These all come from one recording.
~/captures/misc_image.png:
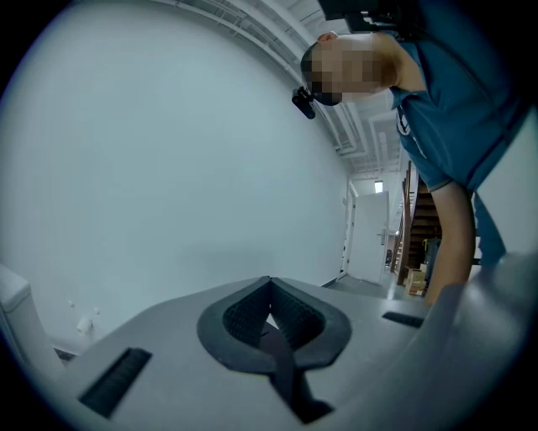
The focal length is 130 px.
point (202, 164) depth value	56.5 centimeters.
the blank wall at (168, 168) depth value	45.9 centimeters.
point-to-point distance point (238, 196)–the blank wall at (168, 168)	38.5 centimeters.
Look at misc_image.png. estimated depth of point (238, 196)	71.4 centimeters.
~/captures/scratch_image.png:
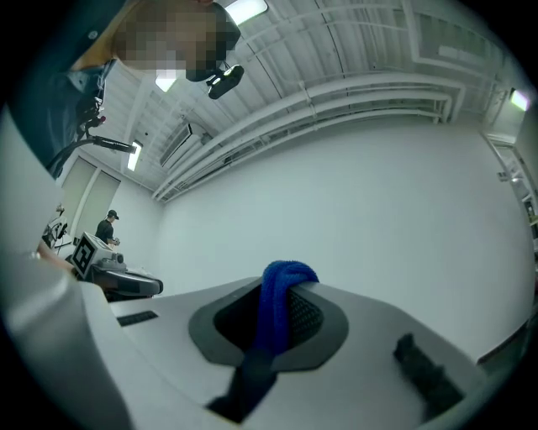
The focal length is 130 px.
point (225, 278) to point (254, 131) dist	153.8 centimeters.
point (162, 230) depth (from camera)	254.0 centimeters.
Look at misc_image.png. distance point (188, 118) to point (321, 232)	162.0 centimeters.
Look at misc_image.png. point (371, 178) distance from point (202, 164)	352.6 centimeters.
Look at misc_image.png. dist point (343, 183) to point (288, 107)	171.5 centimeters.
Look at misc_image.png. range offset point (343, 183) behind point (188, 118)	166.7 centimeters.
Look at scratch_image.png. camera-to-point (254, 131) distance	121.5 centimeters.
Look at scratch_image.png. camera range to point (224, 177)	181.9 centimeters.
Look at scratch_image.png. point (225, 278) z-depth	112.2 centimeters.
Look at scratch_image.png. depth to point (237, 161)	157.1 centimeters.
